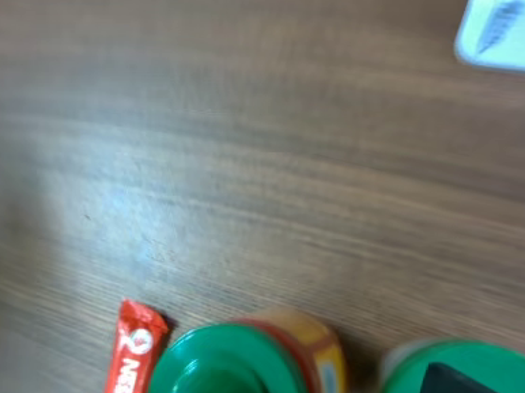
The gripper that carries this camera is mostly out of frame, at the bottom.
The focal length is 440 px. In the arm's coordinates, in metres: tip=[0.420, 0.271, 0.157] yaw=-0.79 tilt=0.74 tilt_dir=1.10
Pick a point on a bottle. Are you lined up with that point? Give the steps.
Bottle: at (248, 381)
Where the gripper would land if lowered vertically: (239, 373)
Error right in the image: about 0.002 m
Error up in the image: about -0.002 m
Image right, in the arm's axes = (cos(yaw), sin(yaw)) = (cos(-0.79), sin(-0.79)) = (0.704, -0.710)
Image up, in the arm's axes = (-sin(yaw), cos(yaw)) = (0.710, 0.704)
Move = error right * image right + error up * image up = 0.002 * (0.704, -0.710) + (-0.002) * (0.710, 0.704) = (0.000, -0.003) m
Target = tip + move = (0.420, 0.271) + (0.000, -0.003) = (0.420, 0.268) m
Distance to move = sqrt(0.000^2 + (-0.003)^2) = 0.003 m
Lined up (within 0.02 m)? 0.003 < 0.02, so yes
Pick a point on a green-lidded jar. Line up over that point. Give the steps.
Green-lidded jar: at (512, 374)
Where the gripper would land if lowered vertically: (239, 373)
Error right in the image: about 0.085 m
Error up in the image: about -0.001 m
Image right, in the arm's axes = (cos(yaw), sin(yaw)) = (cos(-0.79), sin(-0.79)) = (0.704, -0.710)
Image up, in the arm's axes = (-sin(yaw), cos(yaw)) = (0.710, 0.704)
Move = error right * image right + error up * image up = 0.085 * (0.704, -0.710) + (-0.001) * (0.710, 0.704) = (0.059, -0.061) m
Target = tip + move = (0.420, 0.271) + (0.059, -0.061) = (0.479, 0.210) m
Distance to move = sqrt(0.059^2 + (-0.061)^2) = 0.085 m
Lined up already (within 0.02 m)? 0.085 >= 0.02, so no
